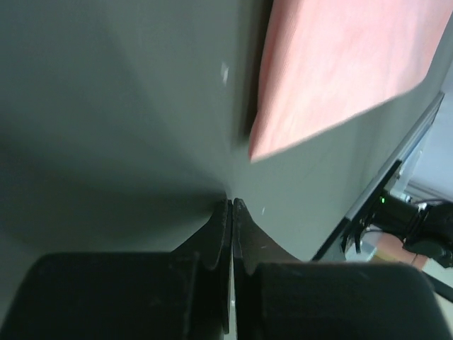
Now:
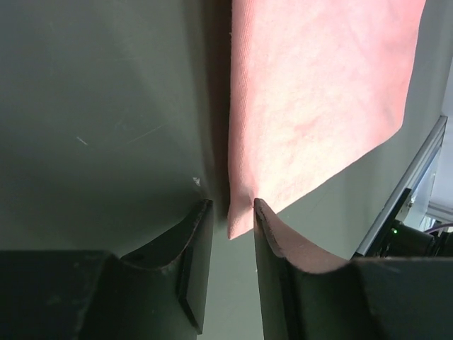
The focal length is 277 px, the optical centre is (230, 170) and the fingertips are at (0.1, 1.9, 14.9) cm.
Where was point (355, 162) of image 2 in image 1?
[377, 107]
